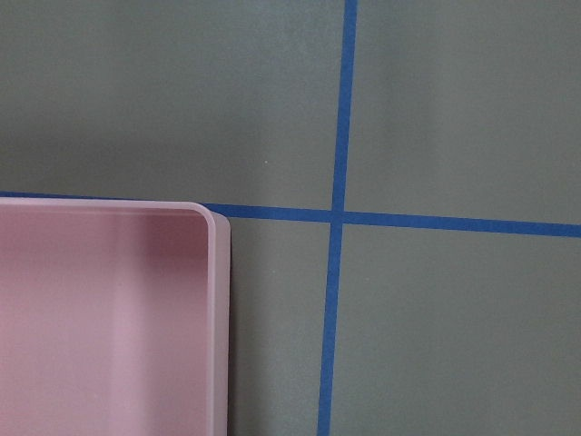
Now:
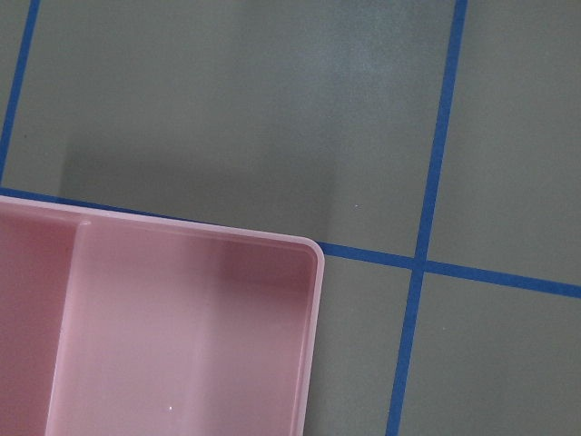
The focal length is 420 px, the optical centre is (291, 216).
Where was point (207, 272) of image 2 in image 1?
[115, 250]
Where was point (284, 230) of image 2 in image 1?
[193, 196]
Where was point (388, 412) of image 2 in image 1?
[321, 369]
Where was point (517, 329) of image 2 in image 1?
[440, 270]
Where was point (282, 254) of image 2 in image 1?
[194, 222]
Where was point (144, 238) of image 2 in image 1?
[41, 221]
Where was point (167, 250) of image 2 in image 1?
[68, 231]
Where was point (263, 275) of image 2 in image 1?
[176, 247]
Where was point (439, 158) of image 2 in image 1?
[348, 102]
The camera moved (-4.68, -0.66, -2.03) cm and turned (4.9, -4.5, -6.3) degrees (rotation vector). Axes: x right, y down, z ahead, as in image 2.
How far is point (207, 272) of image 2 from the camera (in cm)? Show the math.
Same point in image 1: (115, 250)
Lens distortion: small
With the camera's turn undone = (115, 250) rotated by (-4.9, 4.5, 6.3) degrees = (147, 267)
Disparity in x = 147 - 207 = -60 px
Pixels from centre = 147 - 291 = -144 px
Depth = (focal length * move right - pixels from centre * move ahead) / disparity = (420 * (-4.68) - (-144) * (-2.03)) / (-60) = (-1965.6 - 292.32) / (-60) = -2257.92 / (-60) = 37.6 cm
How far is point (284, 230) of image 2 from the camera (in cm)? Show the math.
Same point in image 1: (193, 196)
Lens distortion: small
With the camera's turn undone = (193, 196) rotated by (-4.9, 4.5, 6.3) degrees = (228, 223)
Disparity in x = 228 - 284 = -56 px
Pixels from centre = 228 - 291 = -63 px
Depth = (focal length * move right - pixels from centre * move ahead) / disparity = (420 * (-4.68) - (-63) * (-2.03)) / (-56) = (-1965.6 - 127.89) / (-56) = -2093.49 / (-56) = 37.4 cm
